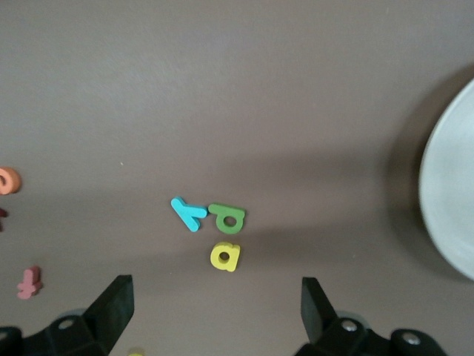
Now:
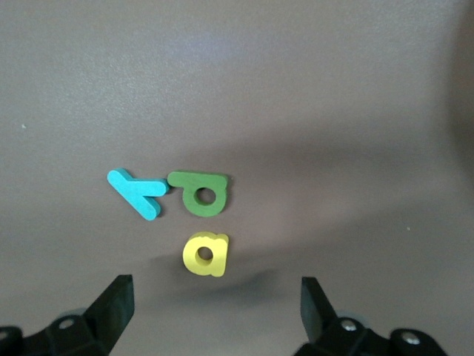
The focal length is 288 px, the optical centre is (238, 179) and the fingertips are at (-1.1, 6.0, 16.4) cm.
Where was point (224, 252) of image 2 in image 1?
[237, 256]
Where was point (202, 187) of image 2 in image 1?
[229, 215]
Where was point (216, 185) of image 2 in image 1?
[238, 215]
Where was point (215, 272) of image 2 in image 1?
[229, 268]
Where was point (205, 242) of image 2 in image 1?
[225, 249]
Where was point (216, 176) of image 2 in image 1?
[238, 210]
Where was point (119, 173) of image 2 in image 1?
[178, 200]
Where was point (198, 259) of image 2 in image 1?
[219, 259]
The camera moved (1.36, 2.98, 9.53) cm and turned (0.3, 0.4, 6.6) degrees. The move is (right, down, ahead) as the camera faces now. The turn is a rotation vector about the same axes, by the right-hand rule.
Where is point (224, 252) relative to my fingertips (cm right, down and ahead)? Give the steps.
Match in image 1: (237, 256)
Lens distortion: small
Without the rotation = (237, 256) rotated by (-0.3, -0.4, -6.6) degrees = (244, 257)
Parallax in x = 244 − 224 = 20 px
Pixels from centre = 244 − 238 = 6 px
Depth = (focal length × move right − pixels from centre × move ahead) ÷ parallax = (288 × 1.36 − 6 × 9.53) ÷ 20 = (391.68 − 57.18) ÷ 20 = 334.5 ÷ 20 = 16.7 cm
Right of the camera = (x − centre x) × depth ÷ focal length = (224 − 238) × 16.7 ÷ 288 = -0.8 cm
Down from the camera = (y − centre y) × depth ÷ focal length = (252 − 179) × 16.7 ÷ 288 = 4.2 cm
From the fingertips = (right, down, depth) − fingertips = (-0.8, 4.2, 16.7) − (-1.1, 6.0, 16.4) = (0.3, -1.8, 0.3) cm
Between the fingers? maybe
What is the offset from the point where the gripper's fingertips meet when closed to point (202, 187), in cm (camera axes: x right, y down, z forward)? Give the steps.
Match in image 1: (229, 215)
Lens distortion: small
Without the rotation = (229, 215) rotated by (-0.3, -0.4, -6.6) degrees = (231, 217)
Parallax in y = 217 − 187 = 30 px
Pixels from centre = 217 − 179 = 38 px
Depth = (focal length × move down − pixels from centre × move ahead) ÷ parallax = (288 × 2.98 − 38 × 9.53) ÷ 30 = (858.24 − 362.14) ÷ 30 = 496.1 ÷ 30 = 16.5 cm
Right of the camera = (x − centre x) × depth ÷ focal length = (202 − 238) × 16.5 ÷ 288 = -2.1 cm
Down from the camera = (y − centre y) × depth ÷ focal length = (187 − 179) × 16.5 ÷ 288 = 0.5 cm
From the fingertips = (right, down, depth) − fingertips = (-2.1, 0.5, 16.5) − (-1.1, 6.0, 16.4) = (-1.0, -5.5, 0.1) cm
Between the fingers? no
